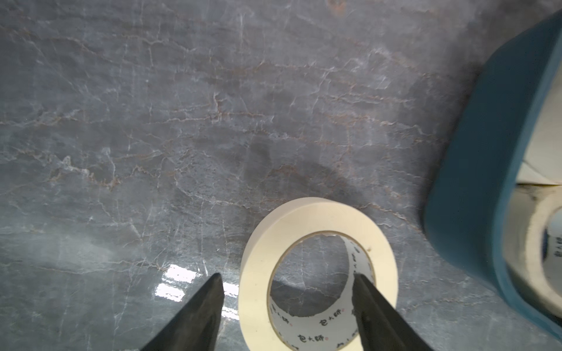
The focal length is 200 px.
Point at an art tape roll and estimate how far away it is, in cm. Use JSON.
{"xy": [274, 330], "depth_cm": 13.1}
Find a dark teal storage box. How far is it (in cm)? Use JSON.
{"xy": [475, 182], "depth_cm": 14.6}
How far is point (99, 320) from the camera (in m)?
0.141
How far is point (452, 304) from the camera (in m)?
0.199
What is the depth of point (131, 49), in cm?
14.9
